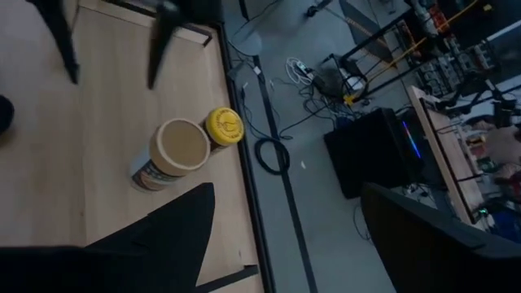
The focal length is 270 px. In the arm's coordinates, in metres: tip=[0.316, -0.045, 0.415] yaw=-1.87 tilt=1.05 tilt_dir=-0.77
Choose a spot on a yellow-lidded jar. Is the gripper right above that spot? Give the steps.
Yellow-lidded jar: at (223, 126)
Spot straight below the gripper: (93, 269)
Gap right in the picture ≈ 0.057 m
Gap up in the picture ≈ 0.145 m
Picture right, in the arm's axes = (cos(yaw), sin(yaw)) = (cos(-1.87), sin(-1.87)) = (-0.295, -0.956)
Picture up, in the arm's axes = (-sin(yaw), cos(yaw)) = (0.956, -0.295)
Move = gap right × picture right + gap up × picture up = 0.057 × (-0.295, -0.956) + 0.145 × (0.956, -0.295) = (0.122, -0.097) m
Target = tip + move = (0.316, -0.045) + (0.122, -0.097) = (0.438, -0.142) m
Length of the move = √(0.122² + (-0.097)²) = 0.156 m
Lined up (within 0.02 m)? 0.156 ≥ 0.02, so no
